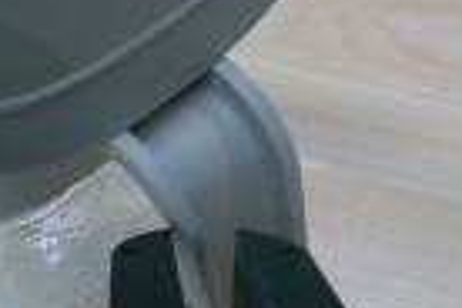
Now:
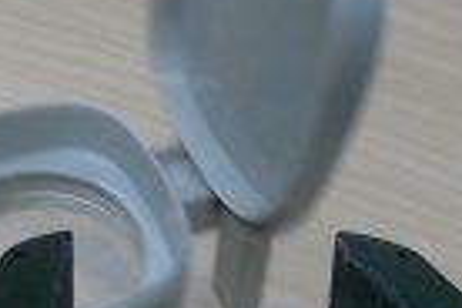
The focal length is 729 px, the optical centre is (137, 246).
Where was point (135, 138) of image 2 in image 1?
out of view
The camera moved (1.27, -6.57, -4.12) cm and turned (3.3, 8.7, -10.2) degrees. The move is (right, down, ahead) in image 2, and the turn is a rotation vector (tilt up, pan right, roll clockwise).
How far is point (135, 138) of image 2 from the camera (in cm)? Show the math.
Match in image 1: out of view, so can't triangulate
Estimated depth ≈ 19.7 cm
